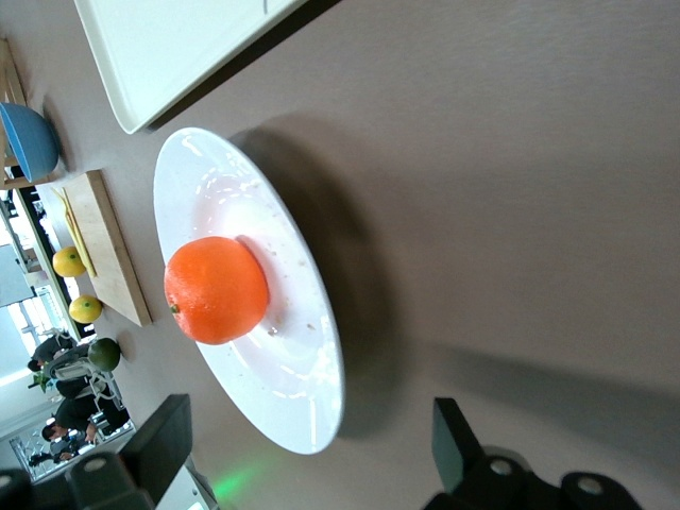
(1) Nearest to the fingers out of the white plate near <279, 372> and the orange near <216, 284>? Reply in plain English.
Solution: Weighing the white plate near <279, 372> against the orange near <216, 284>, the one closer to the hand is the orange.
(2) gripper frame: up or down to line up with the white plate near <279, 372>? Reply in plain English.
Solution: In the gripper's own frame, the vertical direction toward the white plate near <279, 372> is down.
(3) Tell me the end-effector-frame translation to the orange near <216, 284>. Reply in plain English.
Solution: In the gripper's frame, the offset from the fingertips to the orange near <216, 284> is 65 mm to the left, 33 mm up and 90 mm forward.
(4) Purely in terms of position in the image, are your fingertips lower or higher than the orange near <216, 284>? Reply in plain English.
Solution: The fingertips are lower in the image.
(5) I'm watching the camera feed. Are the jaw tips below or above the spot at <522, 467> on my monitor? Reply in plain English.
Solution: In the camera image, the jaw tips are above the spot at <522, 467>.
